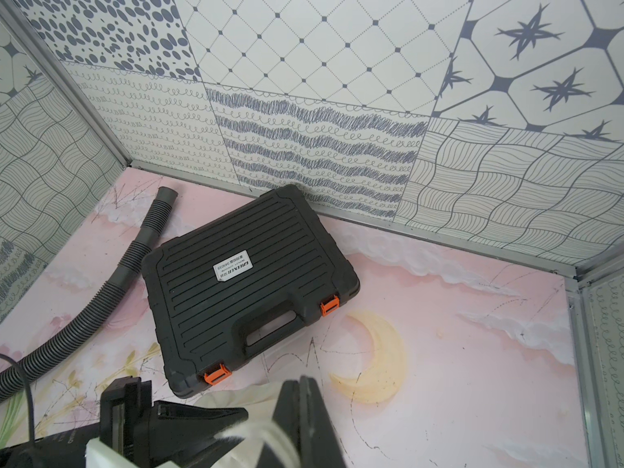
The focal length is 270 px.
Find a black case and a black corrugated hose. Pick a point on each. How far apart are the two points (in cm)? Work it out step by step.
Black case: at (209, 313), depth ≈ 49.0 cm
Black corrugated hose: at (49, 355), depth ≈ 51.9 cm
Difference across the image ≈ 32.5 cm
Depth difference = 51.9 - 49.0 = 2.9 cm
Total distance = sqrt(difference across the image^2 + depth difference^2) = sqrt(32.5^2 + 2.9^2) = 32.6 cm
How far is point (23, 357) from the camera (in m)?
0.518
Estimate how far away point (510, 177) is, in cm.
46.1
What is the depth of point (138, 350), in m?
0.547
